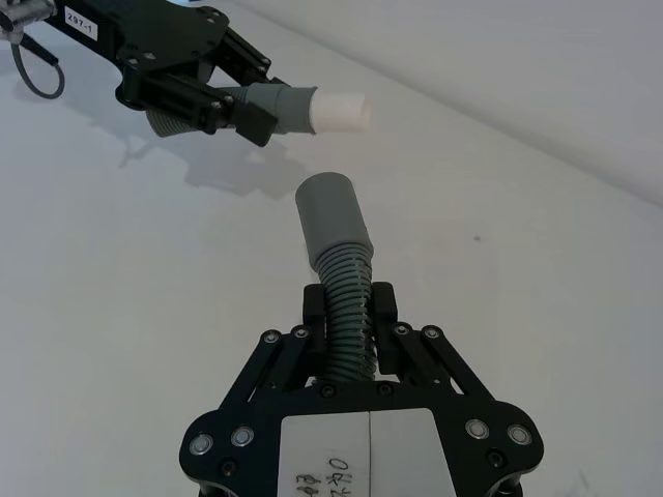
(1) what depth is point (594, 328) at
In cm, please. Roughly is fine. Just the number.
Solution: 25
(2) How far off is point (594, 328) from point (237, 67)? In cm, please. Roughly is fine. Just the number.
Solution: 27
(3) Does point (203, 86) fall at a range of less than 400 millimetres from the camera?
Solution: Yep.
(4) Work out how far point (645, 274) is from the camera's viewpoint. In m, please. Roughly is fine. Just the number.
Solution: 0.28
